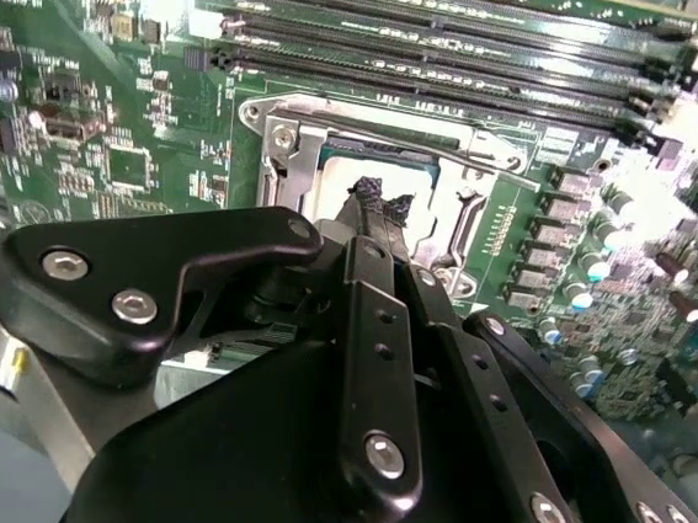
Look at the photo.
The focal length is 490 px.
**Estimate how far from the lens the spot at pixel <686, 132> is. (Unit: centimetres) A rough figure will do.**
I'd estimate 15 centimetres.

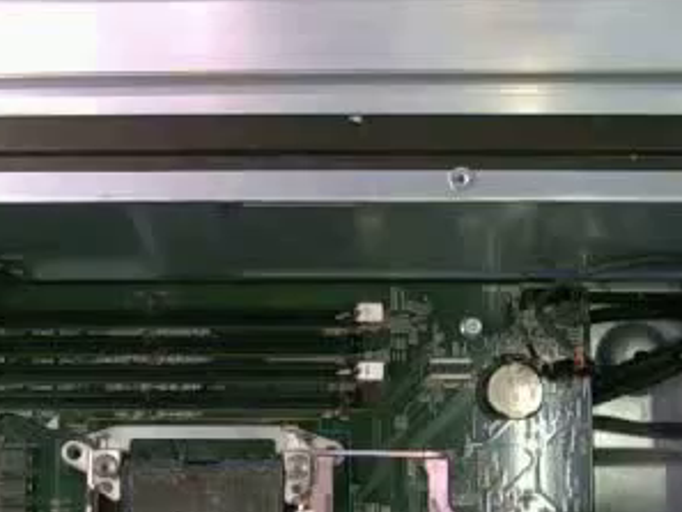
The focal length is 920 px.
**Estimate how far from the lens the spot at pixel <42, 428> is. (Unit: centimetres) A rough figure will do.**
I'd estimate 32 centimetres.

